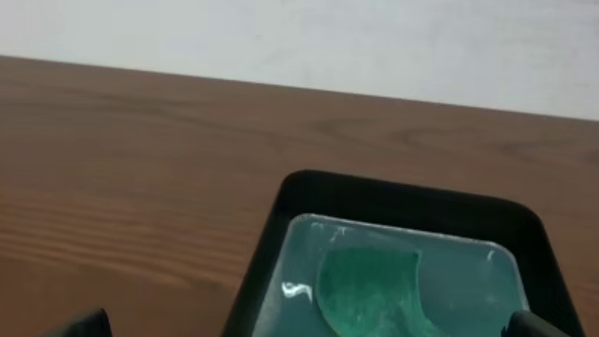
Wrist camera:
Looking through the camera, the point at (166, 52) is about 61 cm away.
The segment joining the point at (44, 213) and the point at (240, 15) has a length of 32 cm.
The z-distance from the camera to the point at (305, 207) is 38 cm.
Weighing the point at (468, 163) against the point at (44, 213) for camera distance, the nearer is the point at (44, 213).
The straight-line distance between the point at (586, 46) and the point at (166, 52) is 49 cm.
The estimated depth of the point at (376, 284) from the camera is 29 cm.
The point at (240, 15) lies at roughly 57 cm from the camera.
